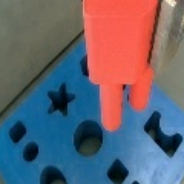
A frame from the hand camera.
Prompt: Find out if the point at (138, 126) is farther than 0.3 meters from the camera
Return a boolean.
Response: True

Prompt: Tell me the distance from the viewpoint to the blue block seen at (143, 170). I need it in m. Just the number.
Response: 0.33

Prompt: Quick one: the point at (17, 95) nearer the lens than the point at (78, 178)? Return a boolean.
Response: False

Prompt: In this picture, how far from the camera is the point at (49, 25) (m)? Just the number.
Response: 0.46

